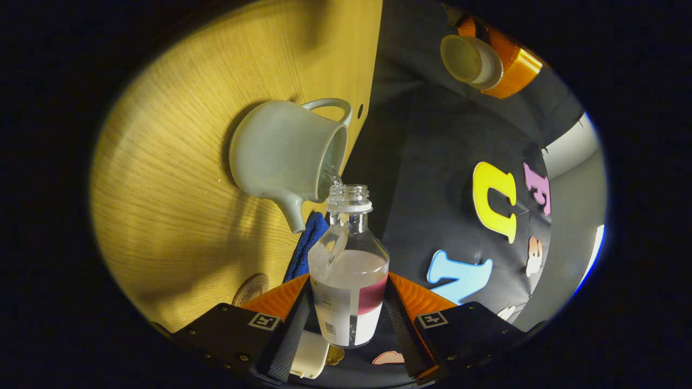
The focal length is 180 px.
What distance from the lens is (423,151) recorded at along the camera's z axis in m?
0.513

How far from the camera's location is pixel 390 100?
1.937 ft

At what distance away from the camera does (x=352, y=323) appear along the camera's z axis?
0.326ft

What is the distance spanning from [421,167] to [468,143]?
286 millimetres

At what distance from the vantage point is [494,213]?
0.437 meters

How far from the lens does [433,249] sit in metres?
0.425

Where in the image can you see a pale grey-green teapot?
[284,154]

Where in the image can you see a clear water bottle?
(348, 281)

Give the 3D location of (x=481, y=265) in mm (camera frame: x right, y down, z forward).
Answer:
(435, 244, 399)

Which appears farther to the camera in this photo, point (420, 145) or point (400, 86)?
point (400, 86)

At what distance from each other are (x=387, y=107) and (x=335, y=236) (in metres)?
0.666

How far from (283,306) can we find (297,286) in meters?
0.030

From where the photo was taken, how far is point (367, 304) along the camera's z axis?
99 millimetres

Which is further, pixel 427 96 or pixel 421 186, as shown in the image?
pixel 427 96

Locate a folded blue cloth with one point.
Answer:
[305,246]

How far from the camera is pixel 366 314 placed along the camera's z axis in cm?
10.1

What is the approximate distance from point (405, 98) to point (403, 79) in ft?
0.704

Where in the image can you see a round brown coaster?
(251, 288)

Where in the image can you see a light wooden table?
(178, 162)

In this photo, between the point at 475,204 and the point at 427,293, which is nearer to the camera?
the point at 427,293

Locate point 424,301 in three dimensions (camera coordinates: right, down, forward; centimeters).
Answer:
(4.8, 7.3, 8.4)

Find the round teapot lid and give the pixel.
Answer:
[470,59]

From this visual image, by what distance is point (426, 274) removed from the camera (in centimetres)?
40.2
